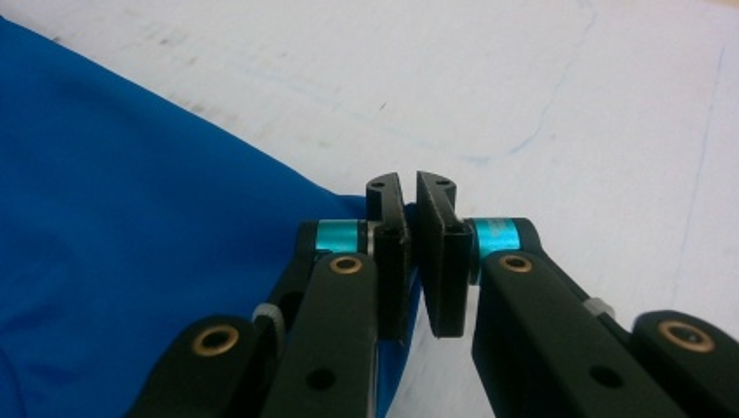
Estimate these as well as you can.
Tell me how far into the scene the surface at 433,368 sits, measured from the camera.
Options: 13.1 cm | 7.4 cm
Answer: 13.1 cm
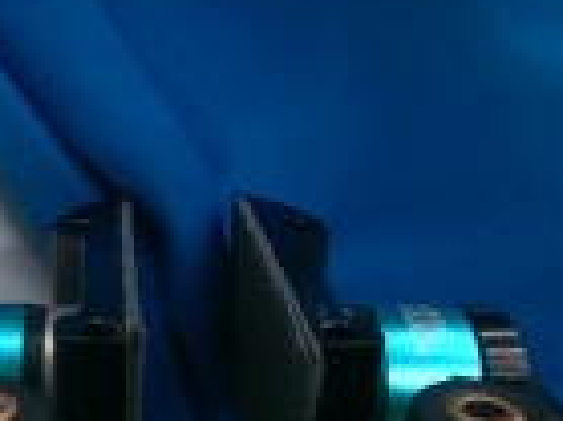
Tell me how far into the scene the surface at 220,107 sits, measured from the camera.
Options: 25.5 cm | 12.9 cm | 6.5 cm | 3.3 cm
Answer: 12.9 cm
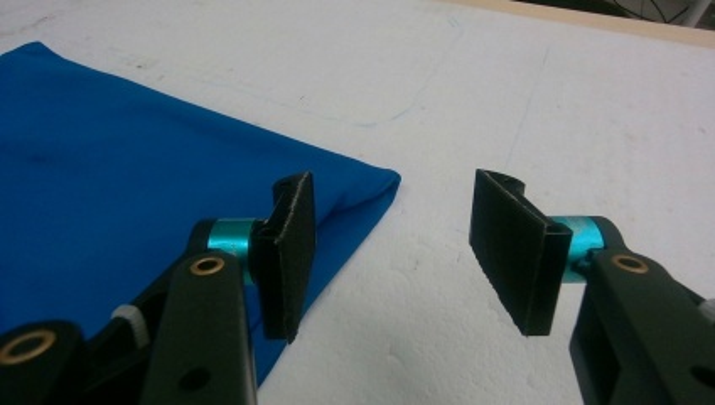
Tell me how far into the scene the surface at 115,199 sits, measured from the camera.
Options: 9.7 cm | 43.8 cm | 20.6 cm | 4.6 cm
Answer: 20.6 cm
